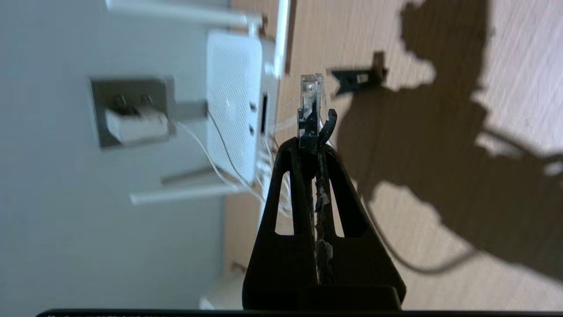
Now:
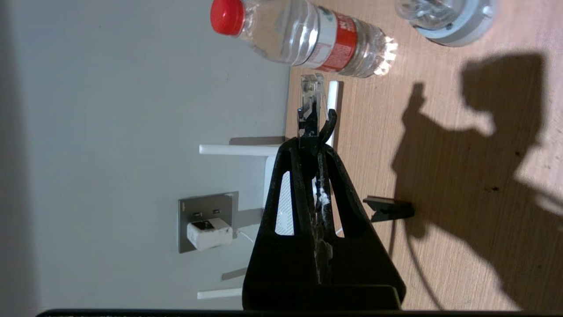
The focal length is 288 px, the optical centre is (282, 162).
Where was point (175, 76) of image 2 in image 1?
out of view
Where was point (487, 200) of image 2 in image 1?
[478, 51]
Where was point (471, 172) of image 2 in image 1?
[463, 17]
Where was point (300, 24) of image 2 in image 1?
out of view
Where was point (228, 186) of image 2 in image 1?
[157, 66]
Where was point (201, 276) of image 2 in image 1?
[134, 178]
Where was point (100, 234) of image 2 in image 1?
out of view
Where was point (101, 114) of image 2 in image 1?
out of view
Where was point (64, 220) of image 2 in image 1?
out of view
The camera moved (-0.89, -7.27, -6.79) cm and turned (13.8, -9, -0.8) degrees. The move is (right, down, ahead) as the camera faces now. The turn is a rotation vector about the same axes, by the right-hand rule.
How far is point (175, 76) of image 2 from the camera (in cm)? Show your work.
Same point in image 1: out of view, so can't triangulate
Estimated depth: about 40.6 cm
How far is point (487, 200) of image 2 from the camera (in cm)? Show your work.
Same point in image 1: (478, 51)
Lens distortion: small
Without the rotation = (478, 51) rotated by (-13.8, 9, 0.8) degrees = (538, 120)
Parallax in y = 120 - 200 = -80 px
Pixels from centre = 120 - 162 = -42 px
Depth = (focal length * move down - pixels from centre * move ahead) / parallax = (288 * (-7.27) - (-42) * (-6.79)) / (-80) = (-2093.76 - 285.18) / (-80) = -2378.94 / (-80) = 29.7 cm
